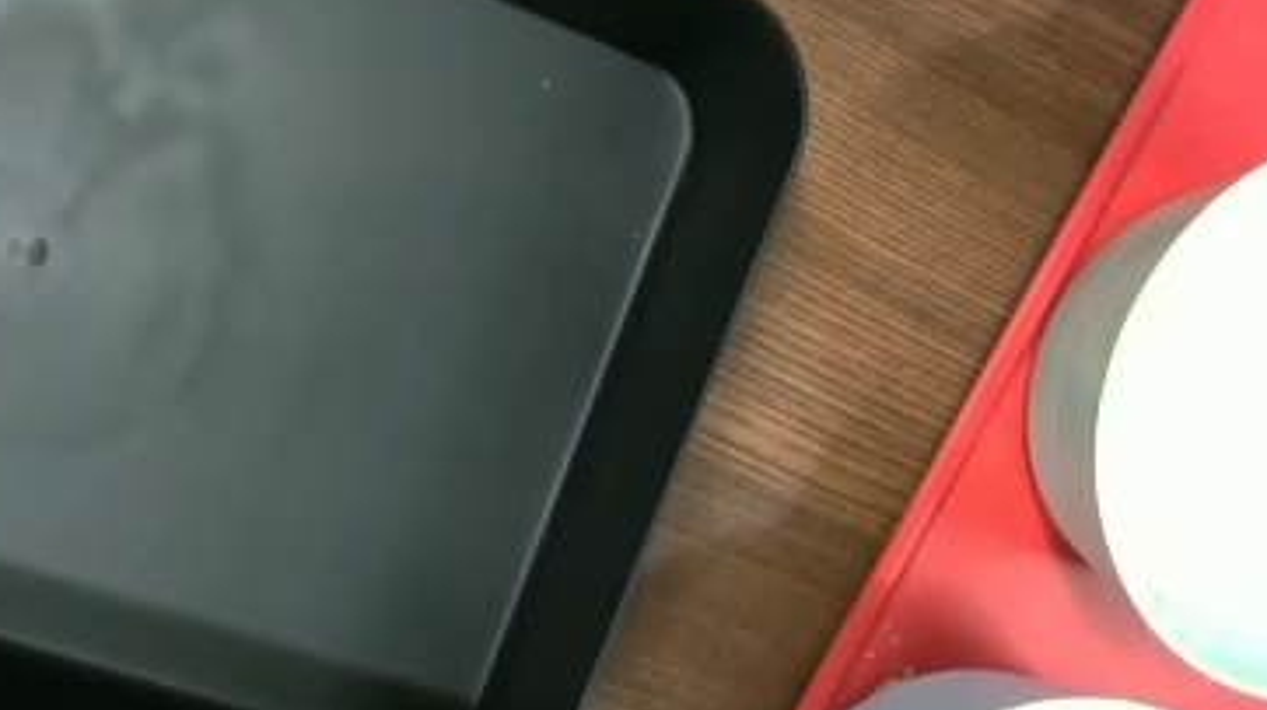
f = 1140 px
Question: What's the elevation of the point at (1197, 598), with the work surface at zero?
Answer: 1.6 cm.

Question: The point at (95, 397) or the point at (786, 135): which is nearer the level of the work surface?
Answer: The point at (95, 397).

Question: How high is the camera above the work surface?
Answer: 25.1 cm.

